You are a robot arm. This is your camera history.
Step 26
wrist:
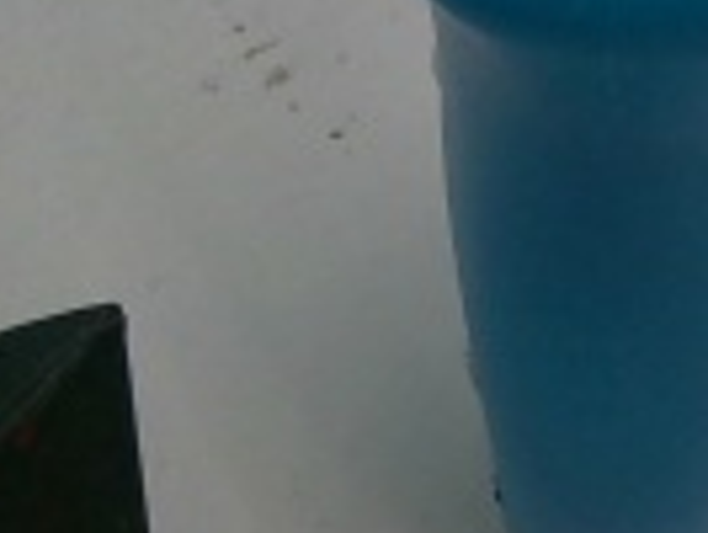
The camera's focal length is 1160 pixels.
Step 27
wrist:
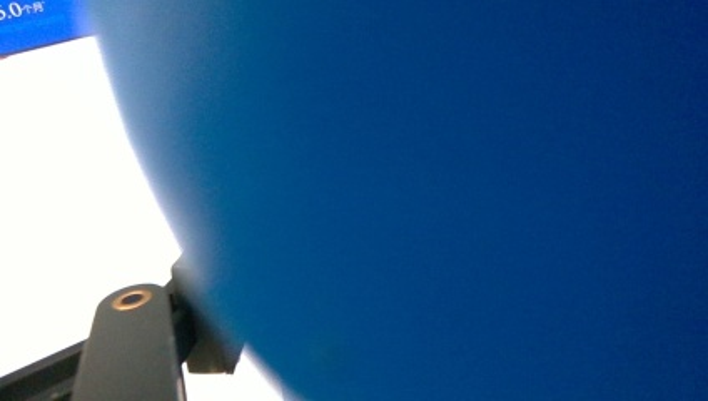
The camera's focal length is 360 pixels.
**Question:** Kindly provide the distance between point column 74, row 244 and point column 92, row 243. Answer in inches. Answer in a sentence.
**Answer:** The distance from point column 74, row 244 to point column 92, row 243 is 0.3 inches.

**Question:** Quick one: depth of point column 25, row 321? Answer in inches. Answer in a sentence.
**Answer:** By my estimate, point column 25, row 321 is 5.9 inches from the camera.

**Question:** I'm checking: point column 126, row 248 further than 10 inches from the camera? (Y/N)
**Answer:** N.

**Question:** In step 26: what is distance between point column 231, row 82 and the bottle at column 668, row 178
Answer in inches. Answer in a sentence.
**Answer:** The estimated distance from the bottle at column 668, row 178 to point column 231, row 82 is 7.4 inches.

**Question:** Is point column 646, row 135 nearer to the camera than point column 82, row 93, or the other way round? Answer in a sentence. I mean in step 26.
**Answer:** Out of point column 82, row 93 and point column 646, row 135, closest to the camera is point column 646, row 135.

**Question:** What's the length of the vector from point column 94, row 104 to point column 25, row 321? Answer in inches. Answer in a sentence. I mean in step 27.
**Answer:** The direct distance between point column 94, row 104 and point column 25, row 321 works out to 6.4 inches.

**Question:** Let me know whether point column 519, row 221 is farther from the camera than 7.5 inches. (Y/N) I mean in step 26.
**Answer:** N.

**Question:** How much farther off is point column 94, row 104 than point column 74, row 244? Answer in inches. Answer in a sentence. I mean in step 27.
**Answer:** From the viewpoint, point column 94, row 104 is farther than point column 74, row 244 by approximately 3.0 inches.

